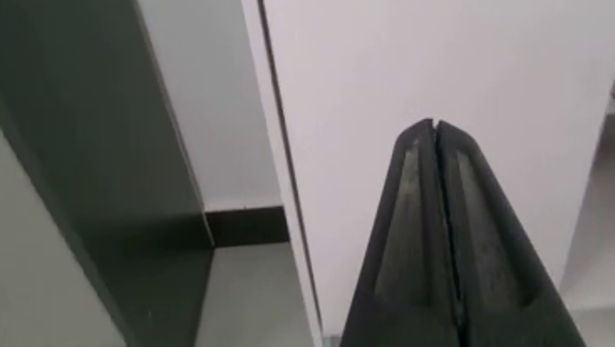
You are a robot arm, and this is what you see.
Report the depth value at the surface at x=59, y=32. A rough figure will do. 0.47 m
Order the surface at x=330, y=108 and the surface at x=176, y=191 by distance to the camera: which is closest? The surface at x=330, y=108
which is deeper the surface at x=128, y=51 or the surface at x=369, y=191 The surface at x=128, y=51
